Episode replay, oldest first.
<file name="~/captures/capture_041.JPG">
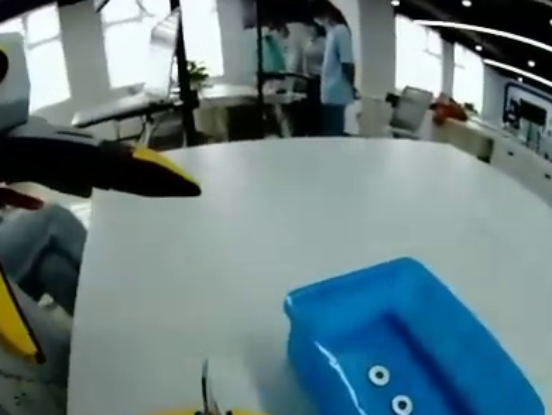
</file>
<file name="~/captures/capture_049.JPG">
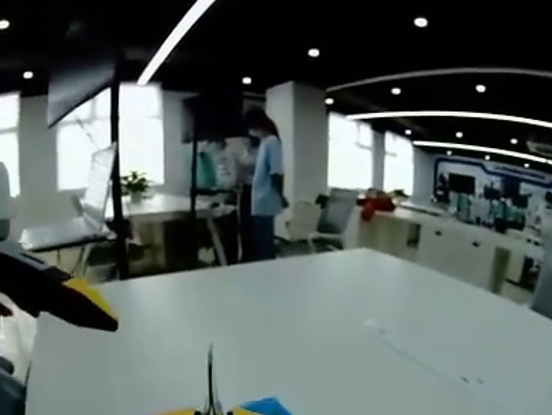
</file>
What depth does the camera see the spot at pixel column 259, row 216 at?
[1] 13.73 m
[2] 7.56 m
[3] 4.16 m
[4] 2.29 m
[4]
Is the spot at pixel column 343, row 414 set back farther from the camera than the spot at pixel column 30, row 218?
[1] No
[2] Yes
[1]
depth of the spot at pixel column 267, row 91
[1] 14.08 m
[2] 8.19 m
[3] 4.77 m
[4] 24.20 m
[3]
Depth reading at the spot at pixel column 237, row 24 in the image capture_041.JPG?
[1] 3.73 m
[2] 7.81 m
[1]
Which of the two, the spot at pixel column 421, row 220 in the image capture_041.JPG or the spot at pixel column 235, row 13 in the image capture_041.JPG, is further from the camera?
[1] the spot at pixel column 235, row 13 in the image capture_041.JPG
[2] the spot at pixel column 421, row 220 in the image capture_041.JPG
[1]
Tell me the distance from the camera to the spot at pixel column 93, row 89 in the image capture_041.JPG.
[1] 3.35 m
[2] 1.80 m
[1]
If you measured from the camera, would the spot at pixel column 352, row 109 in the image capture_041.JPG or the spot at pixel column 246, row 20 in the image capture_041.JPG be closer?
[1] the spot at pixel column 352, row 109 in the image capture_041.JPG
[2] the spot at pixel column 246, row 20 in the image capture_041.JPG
[2]
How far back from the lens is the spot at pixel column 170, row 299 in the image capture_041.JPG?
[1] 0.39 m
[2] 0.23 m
[2]
